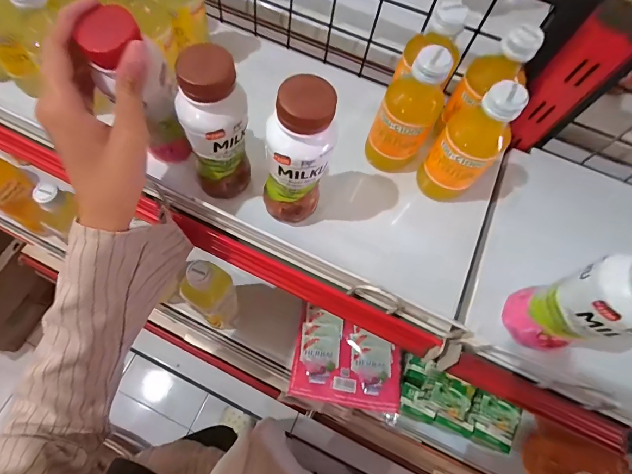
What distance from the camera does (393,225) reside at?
0.38 metres

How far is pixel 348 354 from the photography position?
0.57 m

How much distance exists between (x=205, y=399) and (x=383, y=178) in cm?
113.1

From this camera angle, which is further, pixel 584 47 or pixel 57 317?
pixel 584 47

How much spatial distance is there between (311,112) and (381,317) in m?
0.21

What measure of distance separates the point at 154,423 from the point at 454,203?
1.23 metres

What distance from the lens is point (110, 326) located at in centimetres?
28.5

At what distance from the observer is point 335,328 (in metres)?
0.59

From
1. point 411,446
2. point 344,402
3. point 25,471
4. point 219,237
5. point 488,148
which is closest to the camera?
point 25,471

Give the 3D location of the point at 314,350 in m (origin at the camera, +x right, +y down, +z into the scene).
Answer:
(-0.005, 0.177, 0.565)

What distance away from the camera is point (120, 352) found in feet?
1.01

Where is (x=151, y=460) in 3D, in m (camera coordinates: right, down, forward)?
(-0.213, 0.288, 0.450)

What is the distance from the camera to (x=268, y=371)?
57.0 centimetres

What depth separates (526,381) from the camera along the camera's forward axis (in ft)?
1.11

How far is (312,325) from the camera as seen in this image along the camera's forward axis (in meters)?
0.59

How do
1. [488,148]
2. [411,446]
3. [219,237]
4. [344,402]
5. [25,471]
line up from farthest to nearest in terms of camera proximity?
[411,446] > [344,402] > [219,237] > [488,148] > [25,471]

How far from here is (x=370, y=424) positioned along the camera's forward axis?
0.83 meters

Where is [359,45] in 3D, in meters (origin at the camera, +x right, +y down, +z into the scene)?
(0.052, -0.236, 0.456)

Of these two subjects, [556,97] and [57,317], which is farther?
[556,97]

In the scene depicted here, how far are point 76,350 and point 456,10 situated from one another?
41.1cm

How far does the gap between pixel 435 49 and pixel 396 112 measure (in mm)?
57

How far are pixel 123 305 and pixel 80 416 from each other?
0.315 ft

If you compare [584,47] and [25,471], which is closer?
[25,471]
